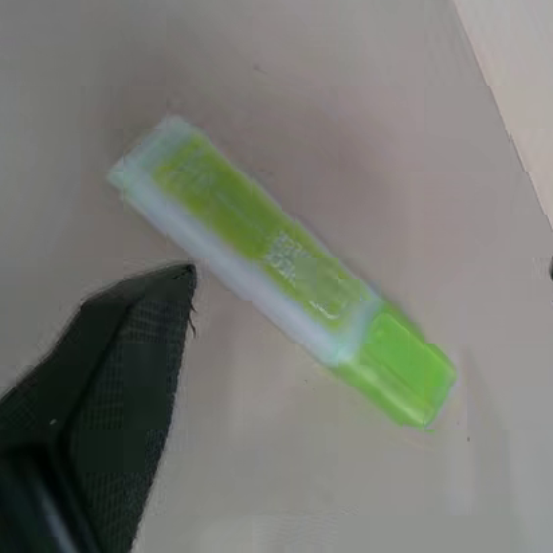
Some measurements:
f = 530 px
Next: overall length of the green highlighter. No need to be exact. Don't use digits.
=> Five inches
